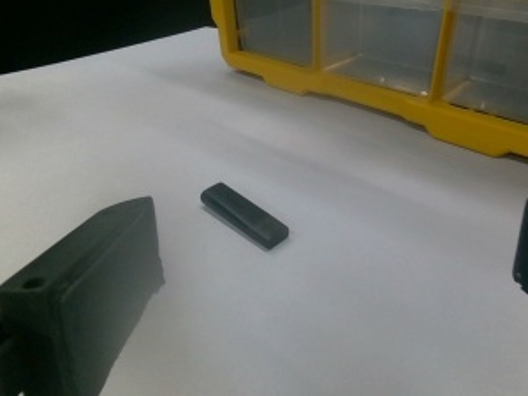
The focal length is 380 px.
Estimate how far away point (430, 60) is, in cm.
29.1
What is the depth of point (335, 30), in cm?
33.9
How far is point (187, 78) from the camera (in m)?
0.436
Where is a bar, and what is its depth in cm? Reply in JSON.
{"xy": [243, 215], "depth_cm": 21.6}
